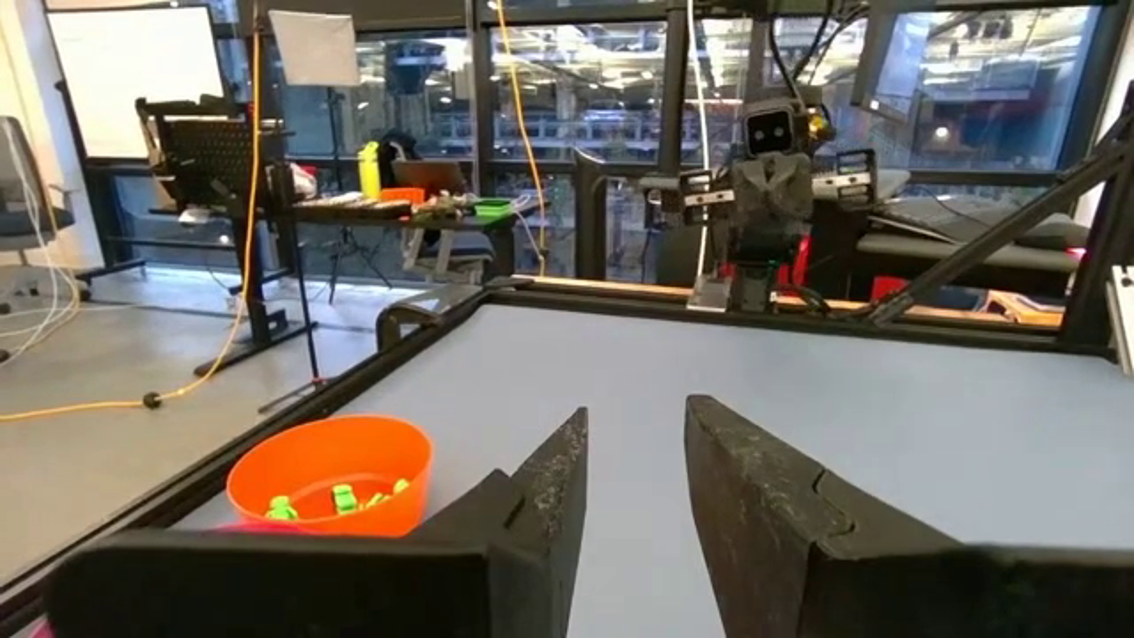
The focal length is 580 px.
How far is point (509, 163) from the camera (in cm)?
374.1
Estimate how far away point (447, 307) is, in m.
0.733
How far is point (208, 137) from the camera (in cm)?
225.7
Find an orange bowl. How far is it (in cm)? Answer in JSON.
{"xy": [357, 451], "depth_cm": 40.4}
